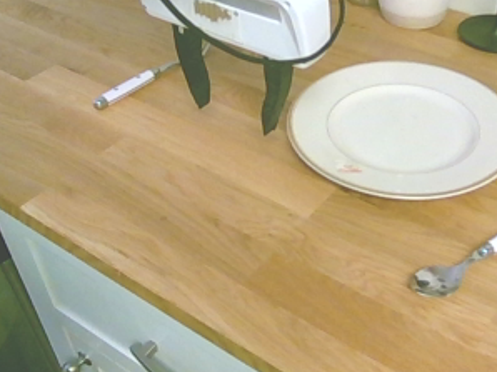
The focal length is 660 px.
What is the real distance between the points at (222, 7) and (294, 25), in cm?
8.0
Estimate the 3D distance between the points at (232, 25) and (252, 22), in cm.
2.5
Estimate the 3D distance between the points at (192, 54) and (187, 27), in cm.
2.9
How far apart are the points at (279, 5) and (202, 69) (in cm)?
15.3
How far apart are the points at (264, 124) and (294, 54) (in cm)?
10.5
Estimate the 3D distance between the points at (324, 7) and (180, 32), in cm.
16.5
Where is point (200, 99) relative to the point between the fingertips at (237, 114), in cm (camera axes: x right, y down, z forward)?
-3.9, -1.6, 0.3
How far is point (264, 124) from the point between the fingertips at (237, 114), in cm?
4.6
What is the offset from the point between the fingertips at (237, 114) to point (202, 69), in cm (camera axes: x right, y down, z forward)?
-3.4, -4.5, -1.2
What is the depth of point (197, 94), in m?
0.683
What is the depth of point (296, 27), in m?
0.547
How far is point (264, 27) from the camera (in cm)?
57.2
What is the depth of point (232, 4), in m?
0.579
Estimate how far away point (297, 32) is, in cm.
54.9
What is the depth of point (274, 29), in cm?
56.7
